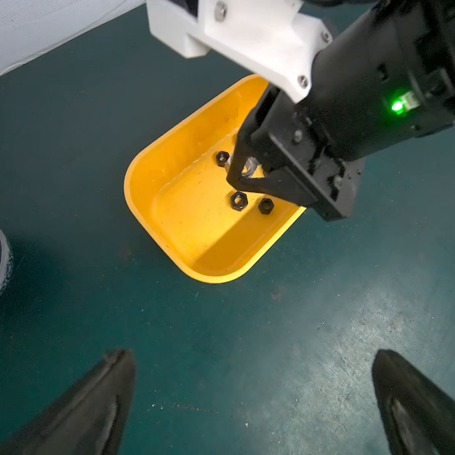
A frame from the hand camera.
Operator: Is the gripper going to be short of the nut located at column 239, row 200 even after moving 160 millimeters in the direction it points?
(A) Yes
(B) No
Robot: (A)
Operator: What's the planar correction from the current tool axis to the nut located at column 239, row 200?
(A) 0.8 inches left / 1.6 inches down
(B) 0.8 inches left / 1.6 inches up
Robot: (A)
